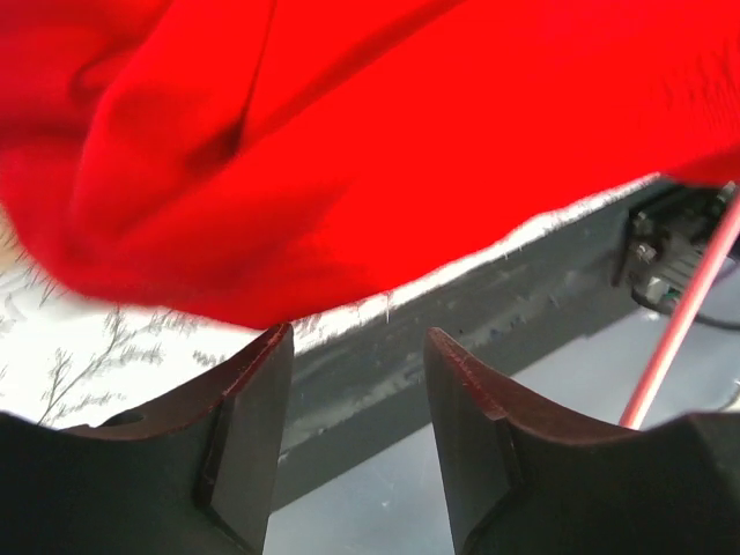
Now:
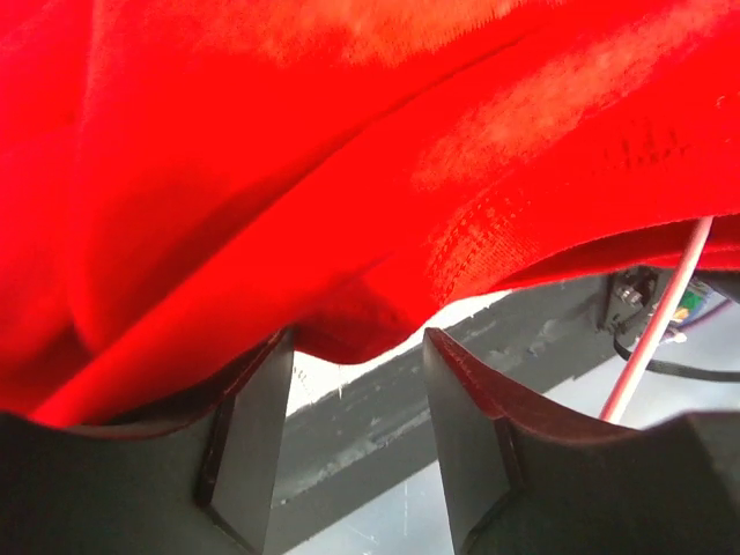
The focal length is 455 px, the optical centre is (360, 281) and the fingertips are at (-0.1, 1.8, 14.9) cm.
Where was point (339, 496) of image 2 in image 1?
[370, 433]
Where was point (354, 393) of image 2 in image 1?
[395, 323]
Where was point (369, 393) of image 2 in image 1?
[408, 324]
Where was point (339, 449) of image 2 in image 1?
[376, 381]
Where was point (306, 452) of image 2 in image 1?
[346, 381]
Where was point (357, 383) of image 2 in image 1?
[401, 311]
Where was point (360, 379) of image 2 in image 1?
[404, 307]
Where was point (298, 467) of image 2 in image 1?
[337, 396]
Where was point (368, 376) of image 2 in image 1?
[411, 304]
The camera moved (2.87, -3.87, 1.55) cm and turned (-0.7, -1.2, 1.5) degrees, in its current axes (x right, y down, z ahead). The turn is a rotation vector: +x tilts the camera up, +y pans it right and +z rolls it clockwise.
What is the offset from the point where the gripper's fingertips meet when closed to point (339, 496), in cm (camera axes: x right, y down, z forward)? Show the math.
In image 1: (370, 433)
Lens distortion: small
Without the rotation = (370, 433) rotated by (0.7, 1.2, -1.5) degrees = (383, 427)
Disparity in y = 427 - 496 = -69 px
Pixels from centre = 427 - 281 = 146 px
Depth = (focal length * move down - pixels from centre * move ahead) / disparity = (455 * (-3.87) - 146 * 1.55) / (-69) = (-1760.85 - 226.3) / (-69) = -1987.15 / (-69) = 28.8 cm
Right of the camera = (x - centre x) * depth / focal length = (339 - 360) * 28.8 / 455 = -1.3 cm
Down from the camera = (y - centre y) * depth / focal length = (496 - 281) * 28.8 / 455 = 13.6 cm
Offset = (right, down, depth) - fingertips = (-1.3, 13.6, 28.8) - (-0.1, 1.8, 14.9) = (-1.2, 11.8, 13.9) cm
Is that point where the fingertips would close? no
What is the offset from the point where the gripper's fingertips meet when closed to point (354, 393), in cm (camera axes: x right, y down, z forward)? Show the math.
In image 1: (395, 323)
Lens distortion: small
Without the rotation = (395, 323) rotated by (0.7, 1.2, -1.5) degrees = (406, 316)
Disparity in y = 316 - 393 = -77 px
Pixels from centre = 316 - 281 = 35 px
Depth = (focal length * move down - pixels from centre * move ahead) / disparity = (455 * (-3.87) - 35 * 1.55) / (-77) = (-1760.85 - 54.25) / (-77) = -1815.1 / (-77) = 23.6 cm
Right of the camera = (x - centre x) * depth / focal length = (354 - 360) * 23.6 / 455 = -0.3 cm
Down from the camera = (y - centre y) * depth / focal length = (393 - 281) * 23.6 / 455 = 5.8 cm
Offset = (right, down, depth) - fingertips = (-0.3, 5.8, 23.6) - (-0.1, 1.8, 14.9) = (-0.2, 4.0, 8.7) cm
Is that point where the fingertips would close? no
